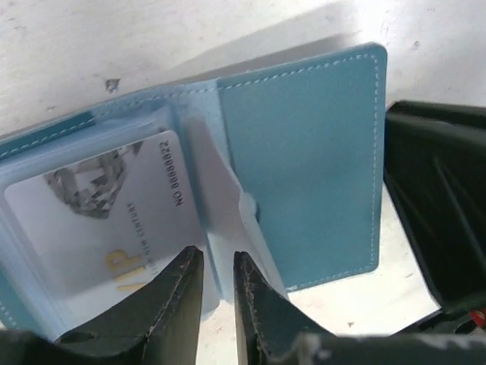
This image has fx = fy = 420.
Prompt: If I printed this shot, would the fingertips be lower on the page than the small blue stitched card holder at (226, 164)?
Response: Yes.

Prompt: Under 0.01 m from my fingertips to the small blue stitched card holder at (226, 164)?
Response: No.

